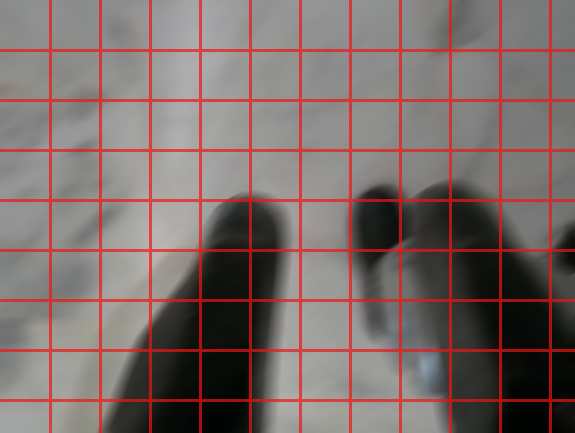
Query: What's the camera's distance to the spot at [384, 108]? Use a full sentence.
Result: The z-distance from the camera to the spot at [384, 108] is 60.9 cm.
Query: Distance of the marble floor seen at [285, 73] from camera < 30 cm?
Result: No
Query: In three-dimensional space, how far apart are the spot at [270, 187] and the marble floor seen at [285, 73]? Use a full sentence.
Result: The real-world distance between the spot at [270, 187] and the marble floor seen at [285, 73] is approximately 14.5 cm.
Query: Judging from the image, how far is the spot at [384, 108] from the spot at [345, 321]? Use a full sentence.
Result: The actual distance between the spot at [384, 108] and the spot at [345, 321] is close to 28.0 cm.
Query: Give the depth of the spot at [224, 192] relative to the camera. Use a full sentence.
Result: From the viewpoint of this photo, the spot at [224, 192] is 63.7 cm away.
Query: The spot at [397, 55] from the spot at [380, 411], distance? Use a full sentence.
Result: From the spot at [397, 55] to the spot at [380, 411] it is 46.5 cm.
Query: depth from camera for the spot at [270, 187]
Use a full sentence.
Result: The depth of the spot at [270, 187] is 63.3 cm.
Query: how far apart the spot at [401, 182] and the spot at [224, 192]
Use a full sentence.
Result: A straight line from the spot at [401, 182] to the spot at [224, 192] would be 22.7 cm long.
